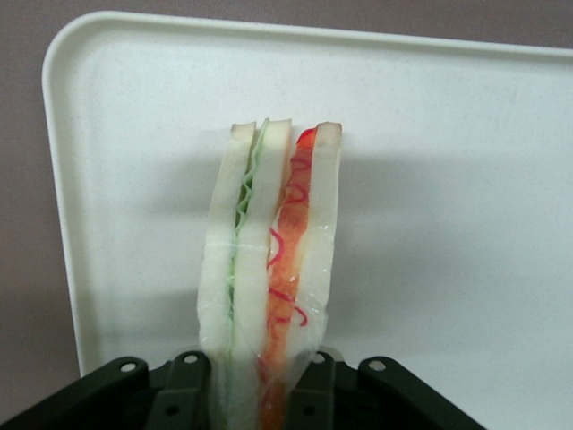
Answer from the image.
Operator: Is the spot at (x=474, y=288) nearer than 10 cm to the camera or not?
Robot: no
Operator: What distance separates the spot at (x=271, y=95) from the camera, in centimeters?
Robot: The distance between the lens and the spot at (x=271, y=95) is 17.3 cm.
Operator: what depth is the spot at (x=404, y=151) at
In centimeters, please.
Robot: The range from the camera to the spot at (x=404, y=151) is 18.7 cm.
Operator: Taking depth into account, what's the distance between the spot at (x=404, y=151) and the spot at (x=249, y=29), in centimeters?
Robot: Between the spot at (x=404, y=151) and the spot at (x=249, y=29), the distance is 9.9 cm.
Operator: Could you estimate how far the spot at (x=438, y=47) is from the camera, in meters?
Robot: From the lens, the spot at (x=438, y=47) is about 0.172 m away.
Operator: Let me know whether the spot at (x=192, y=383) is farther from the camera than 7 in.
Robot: no
